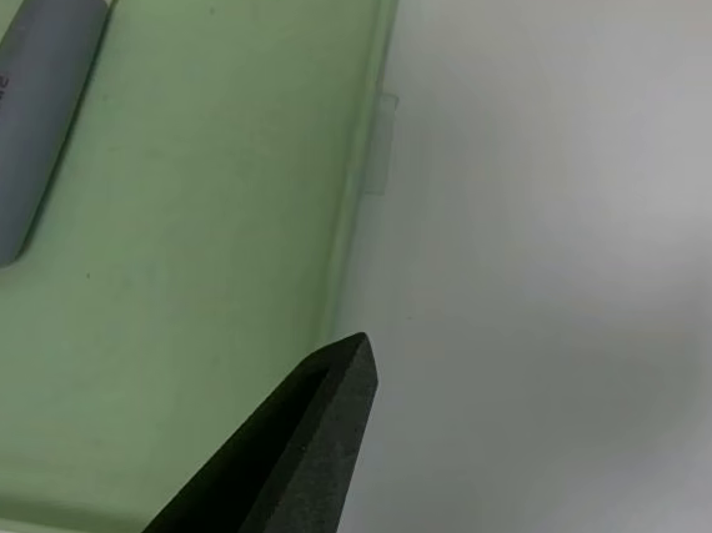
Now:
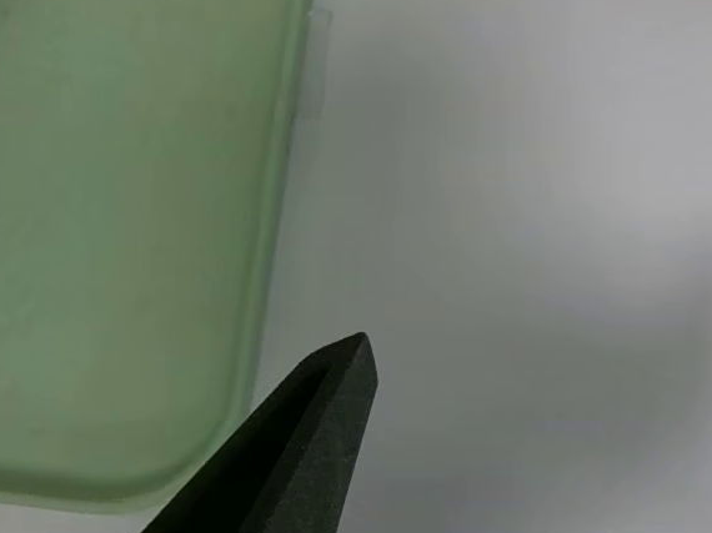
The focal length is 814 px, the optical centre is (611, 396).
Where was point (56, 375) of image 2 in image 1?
[137, 423]
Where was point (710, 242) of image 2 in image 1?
out of view
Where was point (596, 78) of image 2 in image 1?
[644, 155]
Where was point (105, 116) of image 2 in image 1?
[191, 185]
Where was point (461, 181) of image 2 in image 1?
[515, 250]
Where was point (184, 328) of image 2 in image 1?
[255, 383]
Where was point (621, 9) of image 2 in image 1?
[668, 91]
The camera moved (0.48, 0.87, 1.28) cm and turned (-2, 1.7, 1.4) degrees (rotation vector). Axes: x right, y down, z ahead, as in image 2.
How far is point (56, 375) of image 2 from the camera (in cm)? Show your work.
Same point in image 1: (137, 423)
Lens distortion: small
With the camera's turn undone = (137, 423) rotated by (2, -1.7, -1.4) degrees = (105, 407)
Disparity in x = 105 - 56 = 49 px
Pixels from centre = 105 - 611 = -506 px
Depth = (focal length * move right - pixels from centre * move ahead) / disparity = (814 * 0.48 - (-506) * 1.28) / 49 = (390.72 - (-647.68)) / 49 = 1038.4 / 49 = 21.2 cm
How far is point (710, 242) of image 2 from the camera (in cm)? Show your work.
Same point in image 1: out of view, so can't triangulate
Estimated depth: about 22.5 cm
